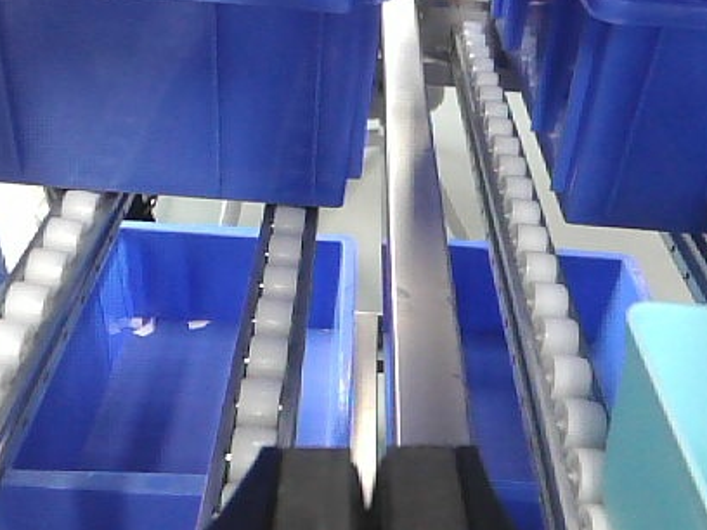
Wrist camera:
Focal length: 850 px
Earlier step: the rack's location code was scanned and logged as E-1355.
<question>Find the distance between point (345,115) and the camera. (in inches)</question>
<answer>22.5 inches.</answer>
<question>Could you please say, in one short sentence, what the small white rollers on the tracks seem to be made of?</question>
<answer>The rollers seem to be made of plastic.</answer>
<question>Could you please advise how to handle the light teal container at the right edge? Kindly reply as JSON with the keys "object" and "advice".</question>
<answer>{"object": "light teal container", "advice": "Please grip it firmly by the rim or side wall, keep it level in case it holds anything, and avoid bumping the nearby rollers."}</answer>
<question>How much distance separates the camera from point (631,106) in inches?</question>
<answer>22.8 inches.</answer>
<question>Give me the range from the camera to the steel divider near (416,227). (in inches)</question>
<answer>21.7 inches.</answer>
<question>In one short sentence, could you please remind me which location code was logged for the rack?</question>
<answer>The logged location code was E-1355.</answer>
<question>dist the steel divider near (416,227) to point (84,122) in inches?</question>
<answer>9.2 inches.</answer>
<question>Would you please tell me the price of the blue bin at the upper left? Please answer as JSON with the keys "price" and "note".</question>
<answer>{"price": null, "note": "I am sorry, but the price of the bin cannot be told from this photo."}</answer>
